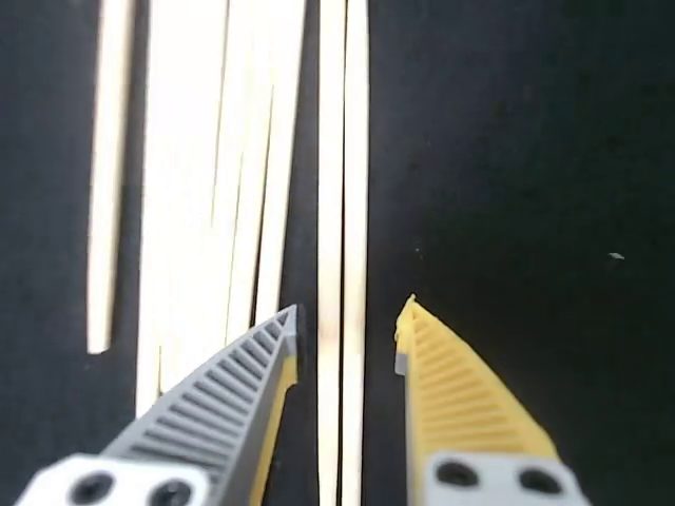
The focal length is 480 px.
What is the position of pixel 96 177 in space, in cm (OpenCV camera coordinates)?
(-5.9, -1.8, 12.3)

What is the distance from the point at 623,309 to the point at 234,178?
10.7 centimetres

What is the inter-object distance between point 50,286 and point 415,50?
113 millimetres

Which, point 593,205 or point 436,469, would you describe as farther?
point 593,205

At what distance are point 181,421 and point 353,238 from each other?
0.060 metres

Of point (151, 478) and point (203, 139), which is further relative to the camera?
point (203, 139)

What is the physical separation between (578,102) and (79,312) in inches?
5.50

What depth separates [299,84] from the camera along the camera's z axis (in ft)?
0.381

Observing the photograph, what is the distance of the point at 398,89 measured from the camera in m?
0.116

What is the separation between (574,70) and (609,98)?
1.1cm

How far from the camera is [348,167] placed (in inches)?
4.73

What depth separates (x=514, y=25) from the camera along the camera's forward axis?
0.112 meters

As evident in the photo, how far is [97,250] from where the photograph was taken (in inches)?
5.00

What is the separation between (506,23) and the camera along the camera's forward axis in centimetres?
11.2

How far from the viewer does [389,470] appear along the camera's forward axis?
0.140 m

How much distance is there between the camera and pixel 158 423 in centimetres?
8.8

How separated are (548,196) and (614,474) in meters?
0.085

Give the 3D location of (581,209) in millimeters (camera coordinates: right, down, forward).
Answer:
(64, -10, 121)

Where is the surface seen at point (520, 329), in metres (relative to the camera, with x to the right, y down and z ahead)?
(0.052, 0.022, 0.129)

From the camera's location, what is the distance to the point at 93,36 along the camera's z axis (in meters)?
0.116
